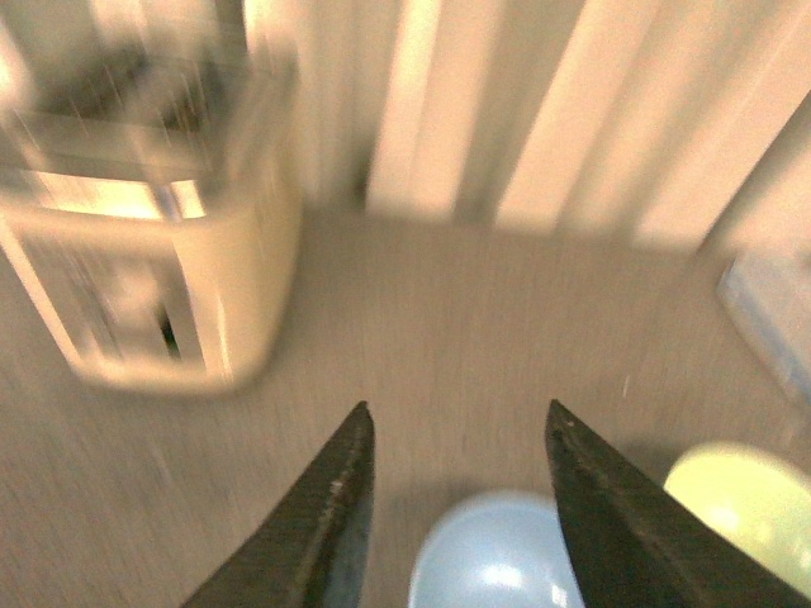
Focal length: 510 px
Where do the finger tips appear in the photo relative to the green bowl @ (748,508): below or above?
Above.

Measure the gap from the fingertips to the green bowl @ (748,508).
About 36.8 centimetres.

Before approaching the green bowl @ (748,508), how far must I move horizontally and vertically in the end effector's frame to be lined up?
Right by 23.6 centimetres and down by 23.1 centimetres.

